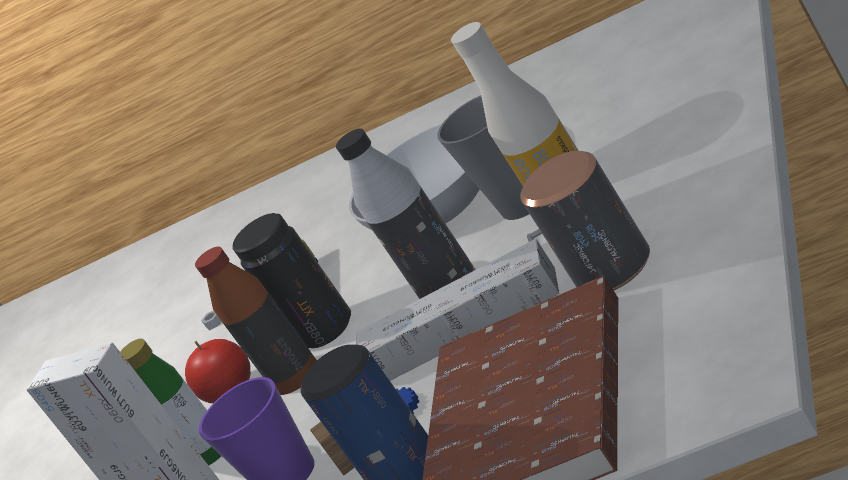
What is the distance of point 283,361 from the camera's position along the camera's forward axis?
78.46 inches

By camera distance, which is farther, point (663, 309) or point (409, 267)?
point (409, 267)

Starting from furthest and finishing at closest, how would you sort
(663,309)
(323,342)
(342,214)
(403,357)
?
(342,214) → (323,342) → (403,357) → (663,309)

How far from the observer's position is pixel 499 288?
6.173 feet

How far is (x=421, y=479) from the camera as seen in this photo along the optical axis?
1.754 m

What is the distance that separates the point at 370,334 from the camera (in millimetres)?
1934

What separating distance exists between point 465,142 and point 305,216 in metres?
0.374

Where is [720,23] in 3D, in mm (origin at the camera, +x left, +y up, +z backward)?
(-302, 221, -2147)

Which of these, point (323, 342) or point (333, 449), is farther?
point (323, 342)

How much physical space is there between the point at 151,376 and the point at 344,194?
1.442 feet

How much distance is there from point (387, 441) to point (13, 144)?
935 mm

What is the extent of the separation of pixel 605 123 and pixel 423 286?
0.283 metres

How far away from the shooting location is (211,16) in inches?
93.84

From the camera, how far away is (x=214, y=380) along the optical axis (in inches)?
79.82

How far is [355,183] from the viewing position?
6.306 ft

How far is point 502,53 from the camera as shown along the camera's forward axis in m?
2.376

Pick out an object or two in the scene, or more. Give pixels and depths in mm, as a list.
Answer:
- bottle [255, 321]: 1971 mm
- book [531, 394]: 1726 mm

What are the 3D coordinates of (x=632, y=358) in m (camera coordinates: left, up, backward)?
(-0.172, -0.098, -1.739)
